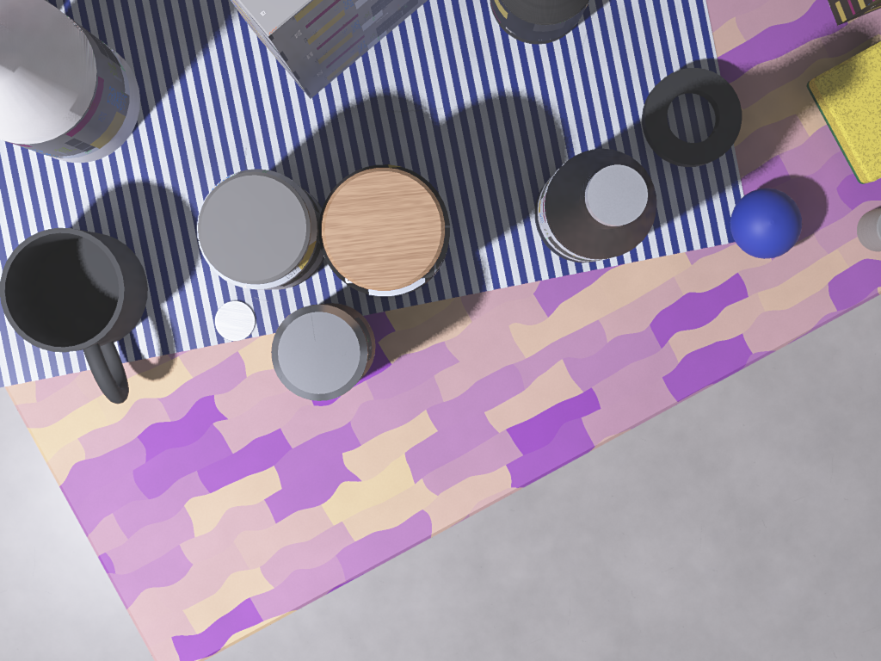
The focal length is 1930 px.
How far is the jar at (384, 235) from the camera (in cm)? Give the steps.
Actual size ~ 7.1 cm
Endpoints: (384, 164), (384, 295)
Size in pixels = 295 - 164 = 131 px
Distance = focal length * actual size / size in pixels = 1930 * 7.1 / 131 = 104.6 cm
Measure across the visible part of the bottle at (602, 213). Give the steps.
Actual size ~ 5.9 cm
Endpoints: (558, 169), (634, 246)
Size in pixels = sqrt((634 - 558)**2 + (246 - 169)**2) = 108 px
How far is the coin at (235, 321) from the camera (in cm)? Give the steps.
Actual size ~ 2.4 cm
Endpoints: (215, 321), (255, 321)
Size in pixels = 255 - 215 = 40 px
Distance = focal length * actual size / size in pixels = 1930 * 2.4 / 40 = 115.8 cm
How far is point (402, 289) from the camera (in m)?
1.068
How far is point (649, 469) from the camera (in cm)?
194.0
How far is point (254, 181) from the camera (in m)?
1.041
